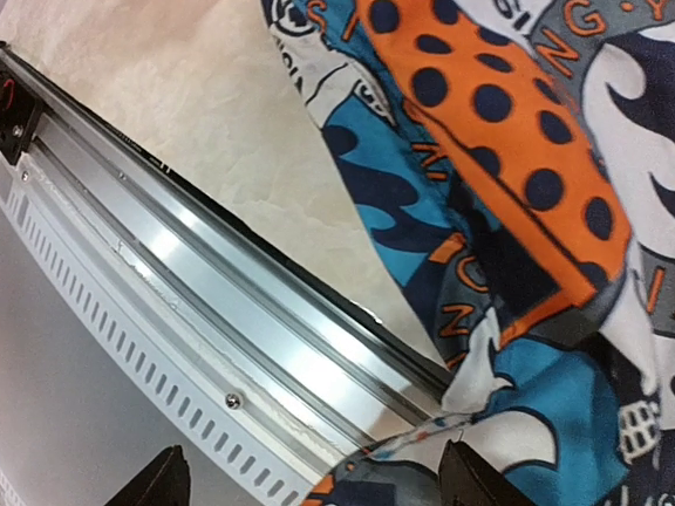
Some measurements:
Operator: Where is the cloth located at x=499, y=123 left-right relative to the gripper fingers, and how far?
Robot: right 53 mm
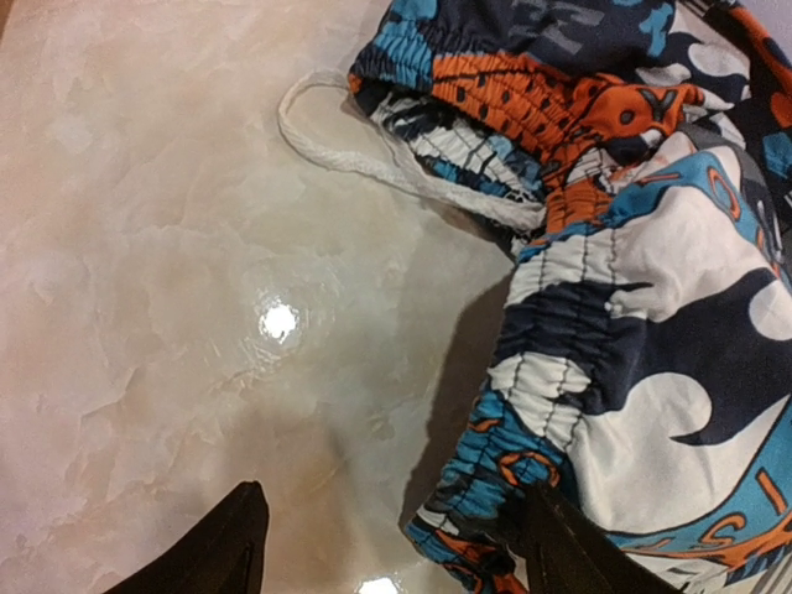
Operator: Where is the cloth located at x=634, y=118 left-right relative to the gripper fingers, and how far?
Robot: right 95 mm
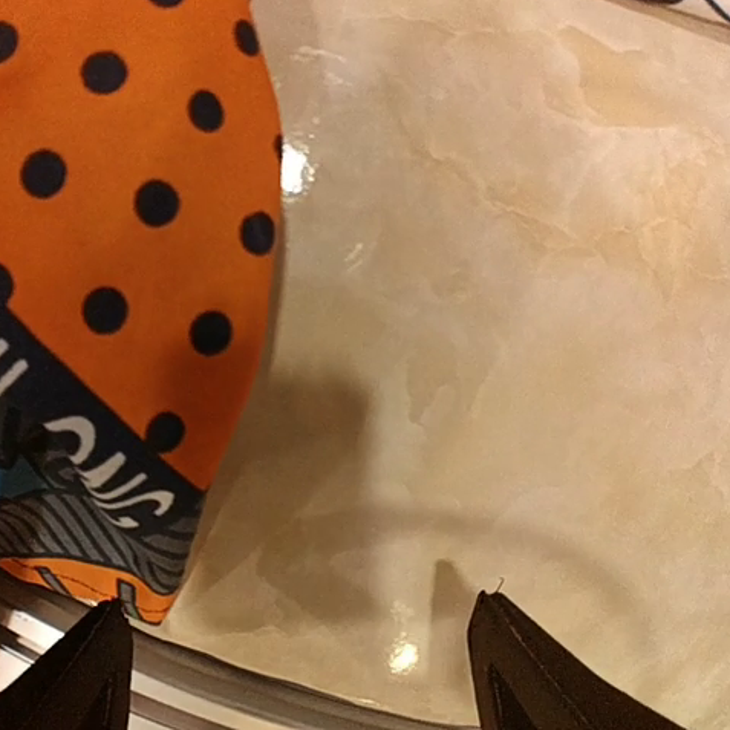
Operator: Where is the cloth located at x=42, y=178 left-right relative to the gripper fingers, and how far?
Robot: left 34 mm
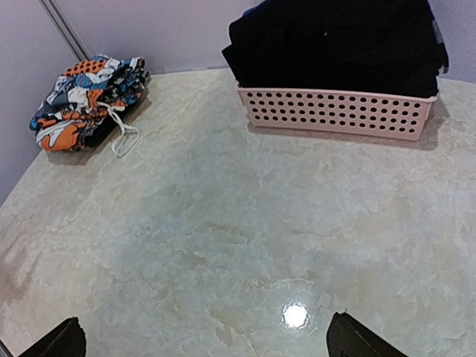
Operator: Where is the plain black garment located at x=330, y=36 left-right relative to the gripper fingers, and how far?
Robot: right 175 mm
